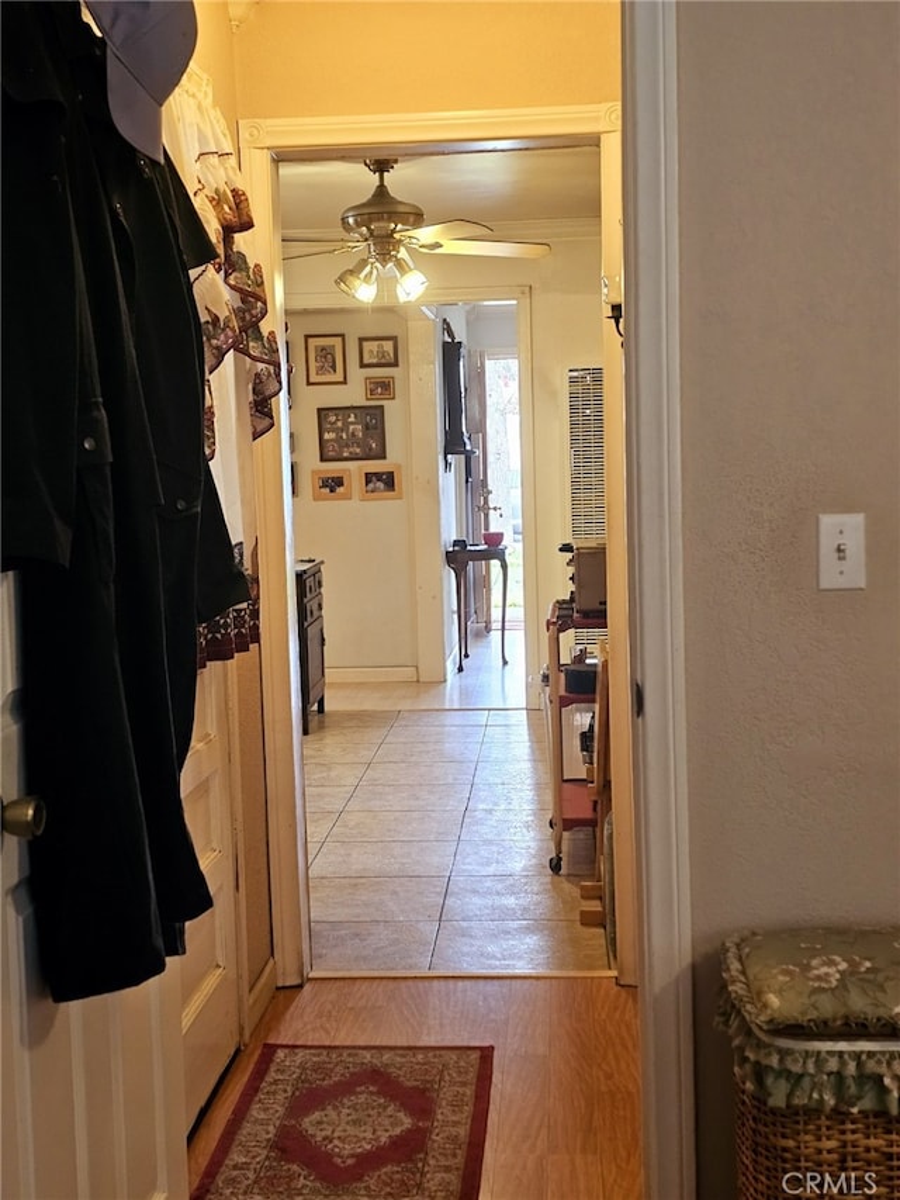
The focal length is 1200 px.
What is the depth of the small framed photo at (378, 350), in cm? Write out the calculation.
Edges: (358, 352), (398, 352)
Physical size ≈ 25.0 cm
Size in pixels = 398 - 358 = 40 px
Depth = focal length × physical size / size in pixels = 1200 × 25.0 / 40 = 750.0 cm
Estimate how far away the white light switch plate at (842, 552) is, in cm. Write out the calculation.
Edges: (843, 513), (843, 591)
Physical size ≈ 11.0 cm
Size in pixels = 591 - 513 = 78 px
Depth = focal length × physical size / size in pixels = 1200 × 11.0 / 78 = 169.2 cm
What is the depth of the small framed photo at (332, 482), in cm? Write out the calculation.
Edges: (312, 484), (352, 484)
Physical size ≈ 25.2 cm
Size in pixels = 352 - 312 = 40 px
Depth = focal length × physical size / size in pixels = 1200 × 25.2 / 40 = 756.0 cm
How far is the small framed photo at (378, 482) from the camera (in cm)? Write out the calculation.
Edges: (360, 482), (402, 483)
Physical size ≈ 26.5 cm
Size in pixels = √((402 - 360)² + (483 - 482)²) = 42 px
Depth = focal length × physical size / size in pixels = 1200 × 26.5 / 42 = 757.1 cm
